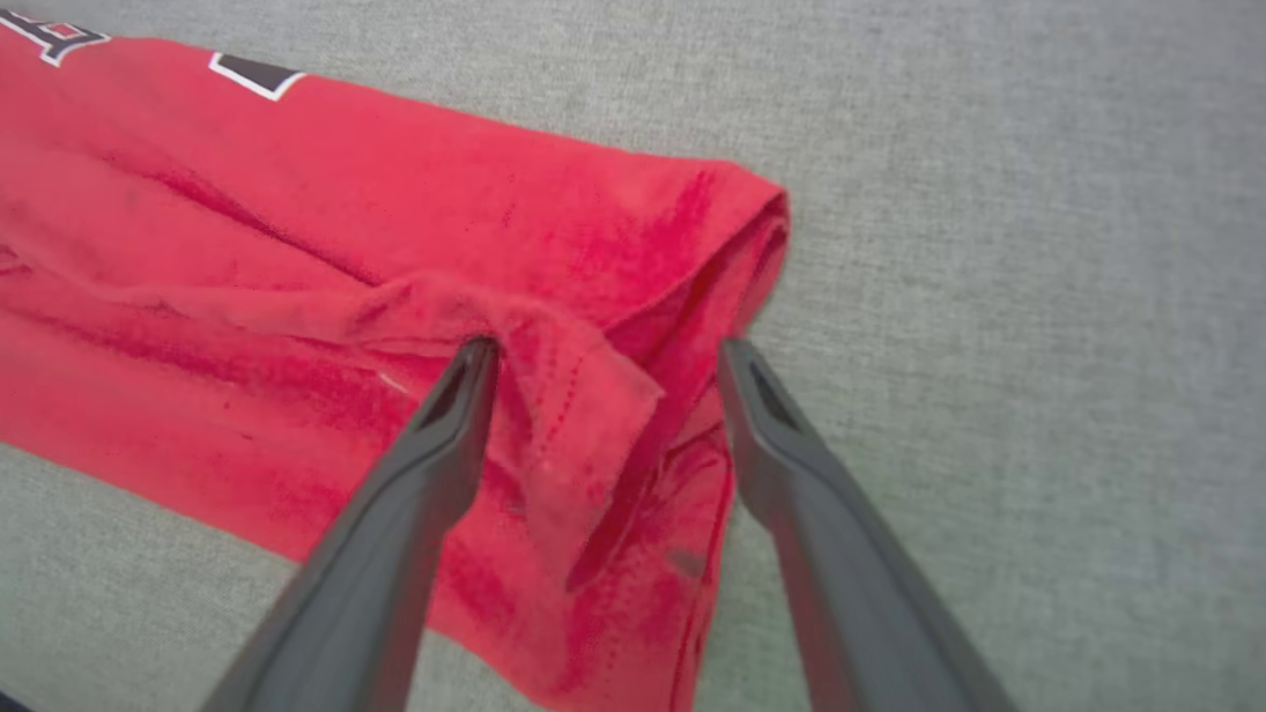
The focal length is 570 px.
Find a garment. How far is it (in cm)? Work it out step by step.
Location: (200, 243)
Opposite edges: (227, 531), (339, 82)
Apparent size = √((339 - 227)² + (531 - 82)²) = 463 px
True size ≈ 12.7 cm
Depth = focal length · true size / apparent size = 570 · 12.7 / 463 = 15.6 cm
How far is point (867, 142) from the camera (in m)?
0.139
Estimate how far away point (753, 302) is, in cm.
12.9
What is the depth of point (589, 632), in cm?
11.8
